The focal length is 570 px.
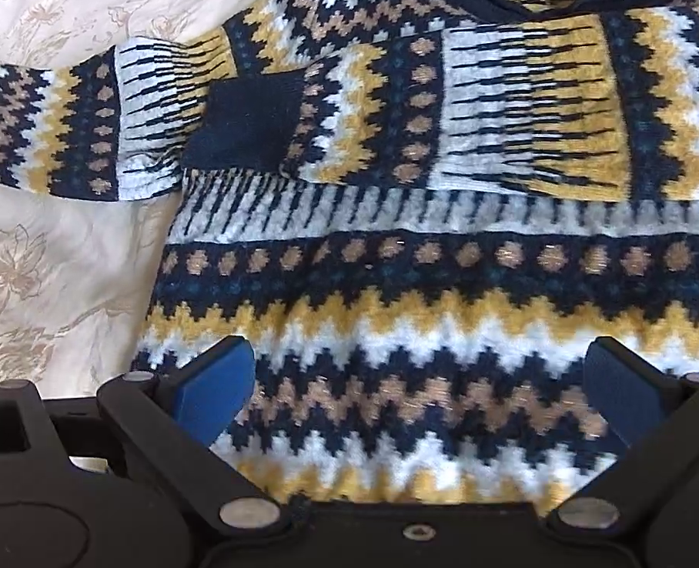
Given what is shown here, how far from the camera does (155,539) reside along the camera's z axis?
5.6 cm

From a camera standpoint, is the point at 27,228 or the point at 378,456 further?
the point at 27,228

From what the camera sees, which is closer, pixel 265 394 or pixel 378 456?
pixel 378 456

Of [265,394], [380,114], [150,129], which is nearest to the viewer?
[265,394]

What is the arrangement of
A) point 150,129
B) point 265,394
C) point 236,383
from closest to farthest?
point 236,383
point 265,394
point 150,129

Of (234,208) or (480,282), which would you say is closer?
(480,282)

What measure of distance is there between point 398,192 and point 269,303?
0.076m

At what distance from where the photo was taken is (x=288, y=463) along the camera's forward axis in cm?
21.7

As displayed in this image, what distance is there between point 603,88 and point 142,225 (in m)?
0.256

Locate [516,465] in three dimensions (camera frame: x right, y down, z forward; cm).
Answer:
(5.5, 6.3, 18.3)

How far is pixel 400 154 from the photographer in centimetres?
26.0

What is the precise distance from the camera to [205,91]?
13.08 inches

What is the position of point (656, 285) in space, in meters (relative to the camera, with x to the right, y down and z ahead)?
(0.113, 0.003, 0.192)

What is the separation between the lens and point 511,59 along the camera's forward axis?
0.262 m

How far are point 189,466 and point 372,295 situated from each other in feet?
0.524

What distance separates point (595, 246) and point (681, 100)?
3.45 inches

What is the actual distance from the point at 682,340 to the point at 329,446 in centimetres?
13.6

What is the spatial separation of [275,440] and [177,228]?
0.124m

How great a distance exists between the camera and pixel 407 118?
0.270m

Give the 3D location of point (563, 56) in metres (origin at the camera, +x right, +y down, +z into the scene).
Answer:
(0.105, -0.112, 0.254)

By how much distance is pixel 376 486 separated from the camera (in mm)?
201

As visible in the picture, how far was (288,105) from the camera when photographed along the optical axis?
0.988ft

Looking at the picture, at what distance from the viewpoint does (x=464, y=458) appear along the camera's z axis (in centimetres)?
19.2
